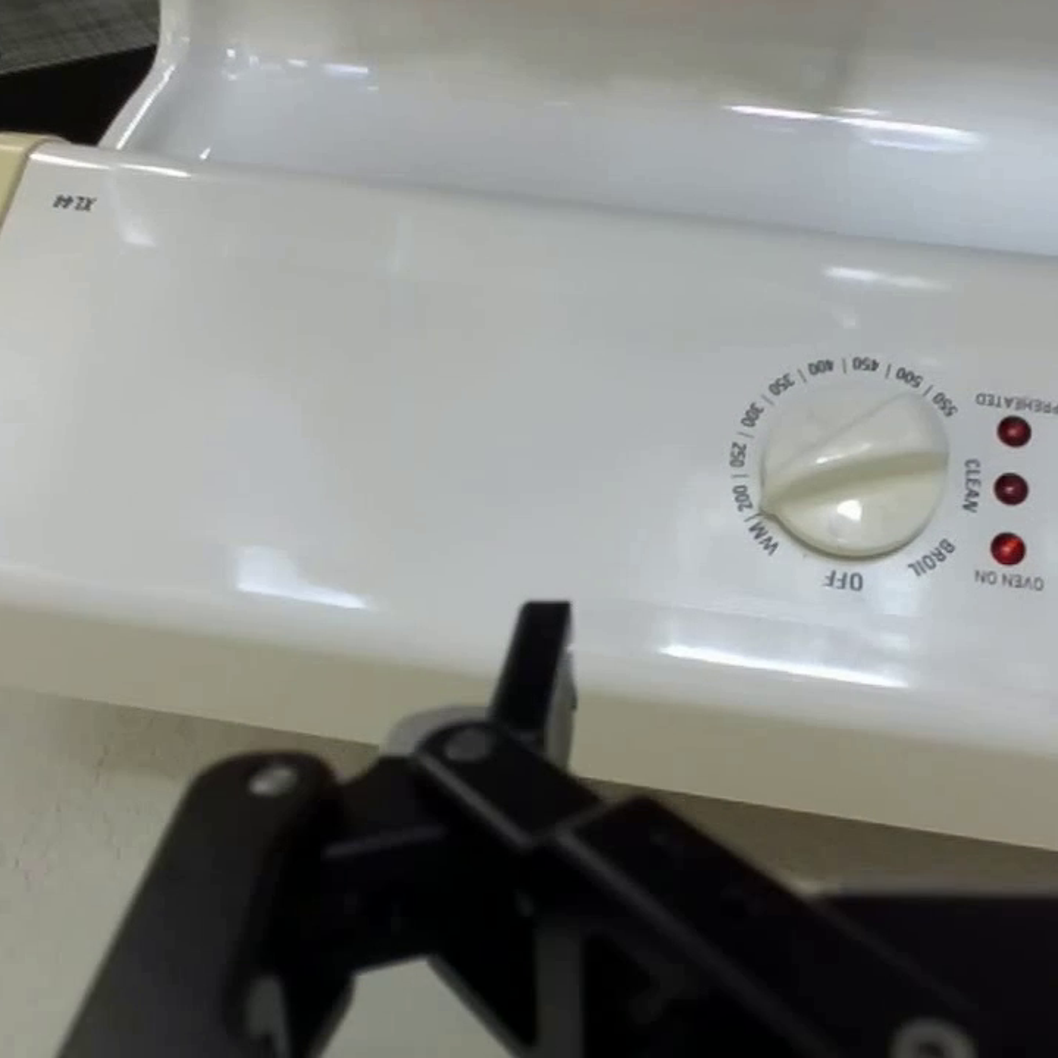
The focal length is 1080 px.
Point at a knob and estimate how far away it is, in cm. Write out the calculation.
Position in the image: (855, 460)
Endpoints: (763, 455), (942, 486)
Size in pixels = sqrt((942 - 763)^2 + (486 - 455)^2) = 182 px
Physical size: about 5.1 cm
Depth = focal length * physical size / size in pixels = 1080 * 5.1 / 182 = 30.3 cm
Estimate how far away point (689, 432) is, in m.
0.316
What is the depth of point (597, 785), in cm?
35.0
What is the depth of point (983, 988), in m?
0.084
